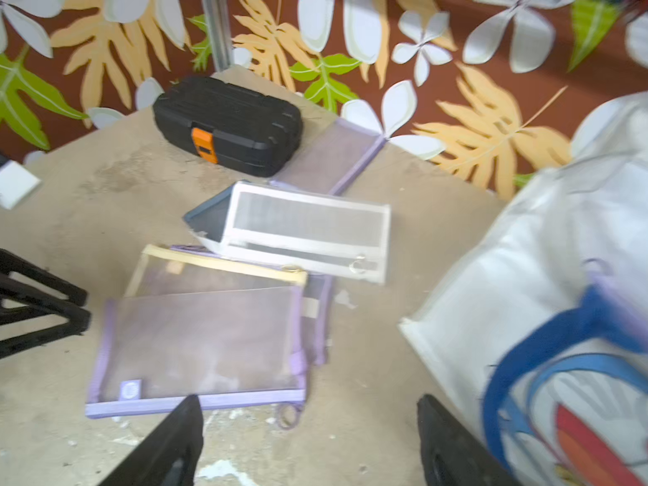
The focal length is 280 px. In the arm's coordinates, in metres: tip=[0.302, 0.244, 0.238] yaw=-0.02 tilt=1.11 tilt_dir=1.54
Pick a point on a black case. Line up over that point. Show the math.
Black case: at (254, 124)
Going straight down, the gripper lands at: (304, 455)
Gap right in the image ≈ -0.090 m
Gap up in the image ≈ 0.406 m
Image right, in the arm's axes = (cos(yaw), sin(yaw)) = (cos(-0.02), sin(-0.02)) = (1.000, -0.020)
Image up, in the arm's axes = (-sin(yaw), cos(yaw)) = (0.020, 1.000)
Move = gap right × image right + gap up × image up = -0.090 × (1.000, -0.020) + 0.406 × (0.020, 1.000) = (-0.082, 0.408) m
Goal = tip + move = (0.302, 0.244) + (-0.082, 0.408) = (0.220, 0.652) m
Length of the move = √((-0.082)² + 0.408²) = 0.416 m
Lined up already (within 0.02 m)? 0.416 ≥ 0.02, so no
